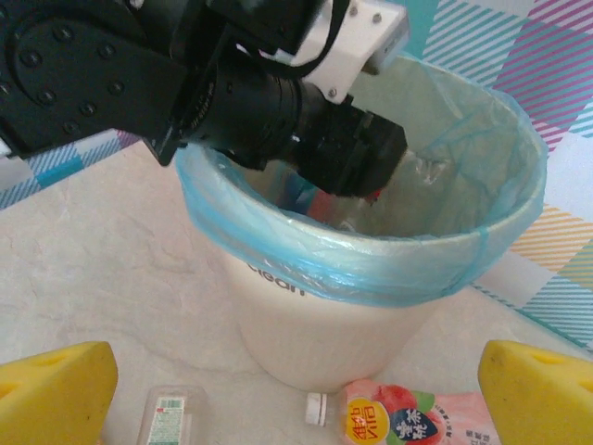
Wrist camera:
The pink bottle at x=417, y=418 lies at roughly 0.35 meters from the camera.
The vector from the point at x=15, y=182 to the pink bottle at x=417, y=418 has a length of 0.73 meters.
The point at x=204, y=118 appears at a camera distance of 0.17 meters.
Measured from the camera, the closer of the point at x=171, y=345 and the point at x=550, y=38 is the point at x=550, y=38.
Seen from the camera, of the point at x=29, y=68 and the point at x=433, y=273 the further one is the point at x=433, y=273.
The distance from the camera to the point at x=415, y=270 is 0.20 meters.
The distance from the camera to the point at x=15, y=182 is 0.64 meters.
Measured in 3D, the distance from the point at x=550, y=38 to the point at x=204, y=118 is 0.36 meters.
